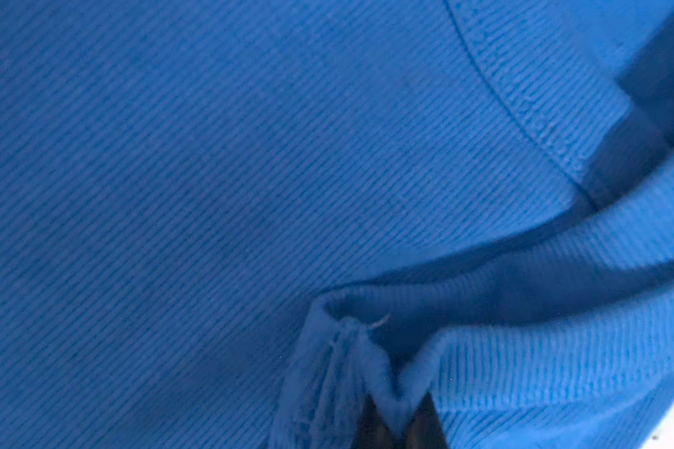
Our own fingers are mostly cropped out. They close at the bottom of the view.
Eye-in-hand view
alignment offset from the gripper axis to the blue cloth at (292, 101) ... 2 centimetres to the left; 6 centimetres up
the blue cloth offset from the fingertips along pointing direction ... 2 centimetres
